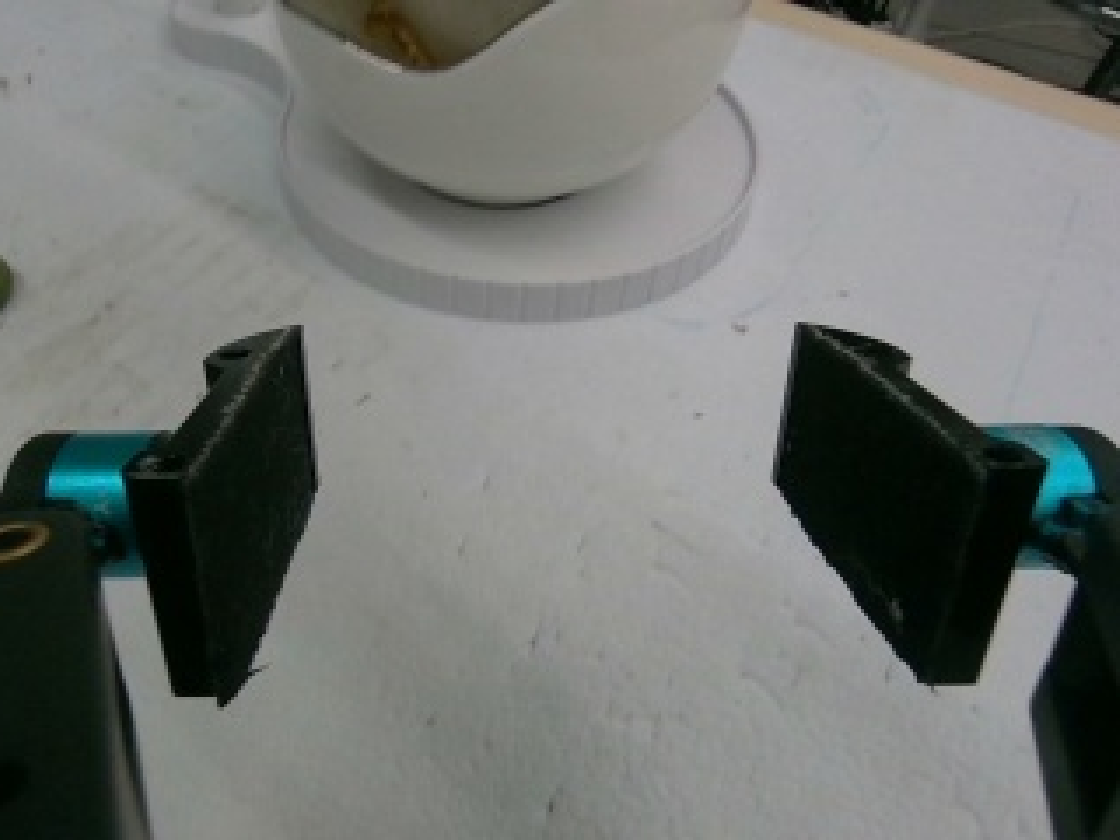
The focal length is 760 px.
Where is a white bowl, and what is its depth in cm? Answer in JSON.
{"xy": [516, 127], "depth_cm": 19.2}
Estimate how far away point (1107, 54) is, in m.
0.87
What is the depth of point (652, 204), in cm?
24.4
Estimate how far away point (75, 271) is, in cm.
23.5
